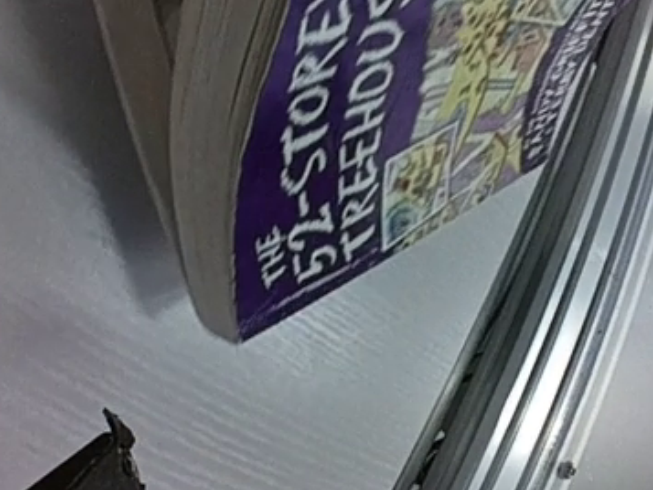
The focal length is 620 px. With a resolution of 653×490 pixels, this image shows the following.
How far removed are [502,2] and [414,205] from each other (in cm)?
7.7

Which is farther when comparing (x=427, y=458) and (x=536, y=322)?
(x=536, y=322)

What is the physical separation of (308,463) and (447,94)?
16.0cm

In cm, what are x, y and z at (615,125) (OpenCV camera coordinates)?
(17.8, -7.1, 35.1)

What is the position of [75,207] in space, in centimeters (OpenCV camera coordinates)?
(-8.3, -1.0, 19.5)

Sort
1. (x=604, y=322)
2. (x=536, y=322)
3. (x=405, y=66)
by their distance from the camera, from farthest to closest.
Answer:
(x=604, y=322) → (x=536, y=322) → (x=405, y=66)

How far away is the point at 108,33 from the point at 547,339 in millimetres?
260

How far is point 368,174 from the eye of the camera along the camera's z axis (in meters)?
0.186

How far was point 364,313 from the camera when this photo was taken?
264 millimetres

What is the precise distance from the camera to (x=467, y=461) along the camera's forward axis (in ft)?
0.966

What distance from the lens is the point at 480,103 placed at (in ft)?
0.687

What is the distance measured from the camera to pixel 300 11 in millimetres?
124

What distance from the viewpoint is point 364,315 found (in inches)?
10.39

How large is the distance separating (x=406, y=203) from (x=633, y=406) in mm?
281

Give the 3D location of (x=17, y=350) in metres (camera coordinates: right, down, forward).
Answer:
(-0.101, 0.036, 0.187)

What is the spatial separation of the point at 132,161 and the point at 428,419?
18.0 centimetres

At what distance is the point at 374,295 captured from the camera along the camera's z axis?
26.6 cm

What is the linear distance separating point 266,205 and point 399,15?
0.060 metres

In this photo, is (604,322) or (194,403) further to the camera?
(604,322)

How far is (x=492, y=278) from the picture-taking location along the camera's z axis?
0.309 m

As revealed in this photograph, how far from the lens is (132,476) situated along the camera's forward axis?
10.3 centimetres

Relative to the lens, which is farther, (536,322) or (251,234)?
(536,322)

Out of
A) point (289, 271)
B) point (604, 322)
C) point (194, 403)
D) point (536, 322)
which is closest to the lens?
point (289, 271)
